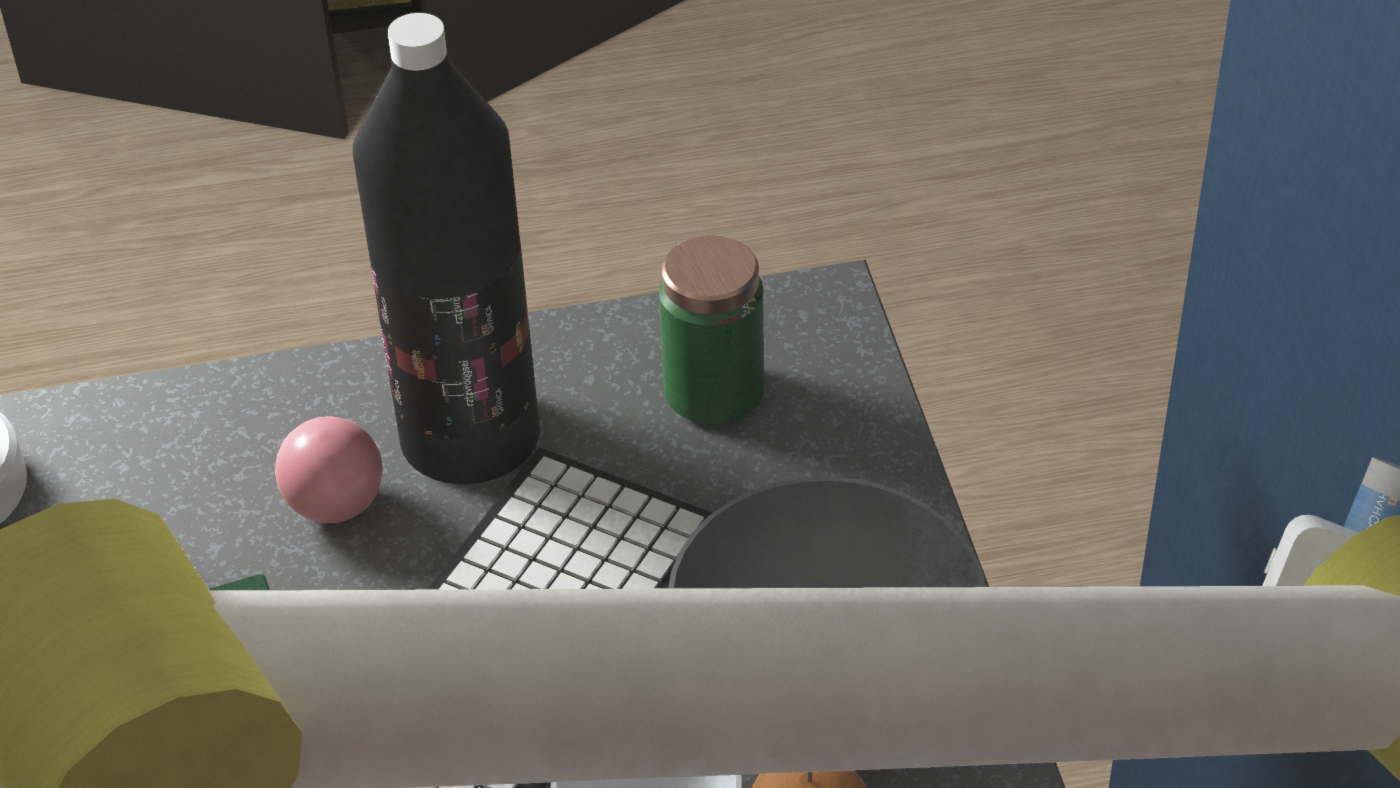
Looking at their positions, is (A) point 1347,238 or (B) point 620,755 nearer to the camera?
(B) point 620,755

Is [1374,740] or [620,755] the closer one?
[620,755]

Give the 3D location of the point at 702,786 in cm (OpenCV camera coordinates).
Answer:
(0.1, 21.3, 132.1)

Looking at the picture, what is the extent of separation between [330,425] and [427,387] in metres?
0.06

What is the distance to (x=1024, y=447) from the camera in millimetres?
2609

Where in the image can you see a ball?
(329, 469)

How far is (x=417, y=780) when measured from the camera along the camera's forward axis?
0.82 meters

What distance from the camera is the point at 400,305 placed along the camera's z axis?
4.590ft

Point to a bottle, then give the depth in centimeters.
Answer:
[446, 264], 136.8 centimeters

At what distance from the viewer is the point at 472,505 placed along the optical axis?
1.48m

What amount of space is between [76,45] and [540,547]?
1810 mm

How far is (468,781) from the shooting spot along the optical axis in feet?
2.73

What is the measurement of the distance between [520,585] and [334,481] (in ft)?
0.42

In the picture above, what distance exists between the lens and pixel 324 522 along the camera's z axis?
1.46 meters

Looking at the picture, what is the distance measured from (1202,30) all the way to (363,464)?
1.95 metres

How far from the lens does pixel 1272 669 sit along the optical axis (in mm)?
952

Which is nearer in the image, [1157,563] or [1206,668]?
[1206,668]

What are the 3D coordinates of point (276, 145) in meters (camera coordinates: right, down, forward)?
(-0.523, -0.307, 3.007)

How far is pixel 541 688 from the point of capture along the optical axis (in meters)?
0.82
